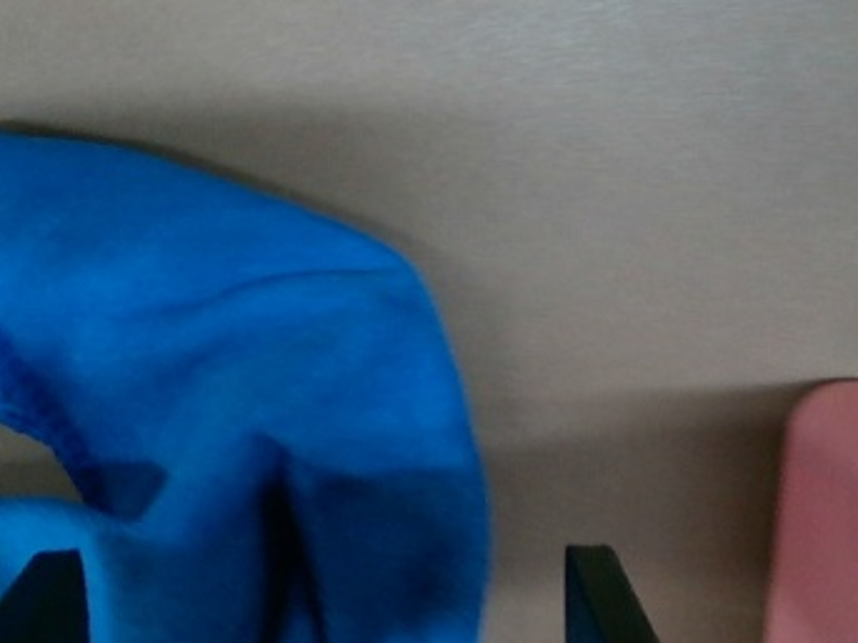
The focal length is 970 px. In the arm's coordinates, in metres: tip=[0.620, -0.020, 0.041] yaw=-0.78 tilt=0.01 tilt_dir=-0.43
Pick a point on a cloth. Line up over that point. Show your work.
Cloth: at (211, 451)
Where the gripper would land: (327, 550)
Error right in the picture ≈ -0.020 m
Error up in the picture ≈ 0.018 m
Picture right, in the arm's axes = (cos(yaw), sin(yaw)) = (cos(-0.78), sin(-0.78)) = (0.711, -0.703)
Picture up, in the arm's axes = (-sin(yaw), cos(yaw)) = (0.703, 0.711)
Move = error right * picture right + error up * picture up = -0.020 * (0.711, -0.703) + 0.018 * (0.703, 0.711) = (-0.002, 0.027) m
New position = tip + move = (0.620, -0.020) + (-0.002, 0.027) = (0.618, 0.007) m
Length of the move = sqrt((-0.002)^2 + 0.027^2) = 0.027 m
Lined up already (within 0.02 m)? 0.027 >= 0.02, so no
